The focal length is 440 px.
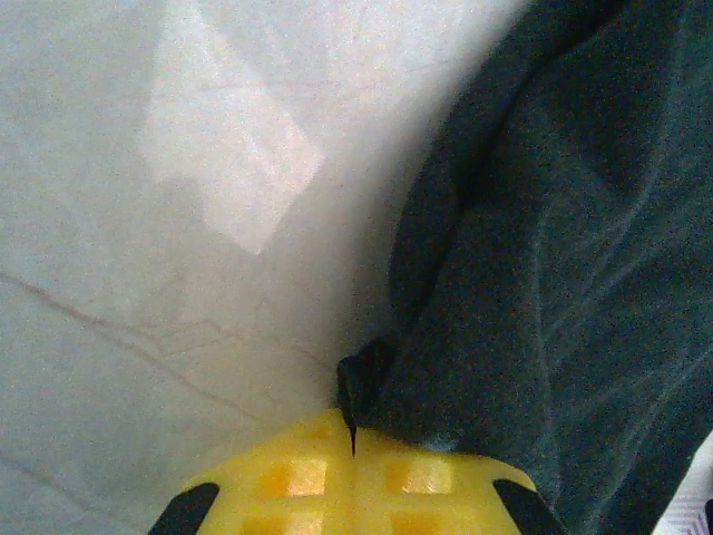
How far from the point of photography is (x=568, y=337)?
0.410 ft

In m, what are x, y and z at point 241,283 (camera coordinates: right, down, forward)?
(-0.018, 0.002, 0.071)

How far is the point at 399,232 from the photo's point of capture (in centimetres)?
8.5

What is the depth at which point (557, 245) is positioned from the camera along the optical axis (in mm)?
93

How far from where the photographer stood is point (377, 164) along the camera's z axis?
77mm

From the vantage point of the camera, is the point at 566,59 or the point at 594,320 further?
the point at 594,320

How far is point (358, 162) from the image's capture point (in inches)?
2.93

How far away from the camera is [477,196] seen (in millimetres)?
84

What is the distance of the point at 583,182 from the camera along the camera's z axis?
0.089m

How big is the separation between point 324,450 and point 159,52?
2.47 inches

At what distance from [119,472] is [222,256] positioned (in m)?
0.040

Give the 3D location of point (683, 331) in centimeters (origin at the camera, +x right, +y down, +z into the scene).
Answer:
(11.7, 2.2, 15.1)

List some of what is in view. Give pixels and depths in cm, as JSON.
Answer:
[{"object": "black t-shirt", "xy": [557, 256], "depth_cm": 9.6}]

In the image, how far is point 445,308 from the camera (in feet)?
0.258

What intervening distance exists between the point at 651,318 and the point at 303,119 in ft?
0.448

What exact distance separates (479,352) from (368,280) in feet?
0.081

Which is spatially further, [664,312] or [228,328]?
[664,312]
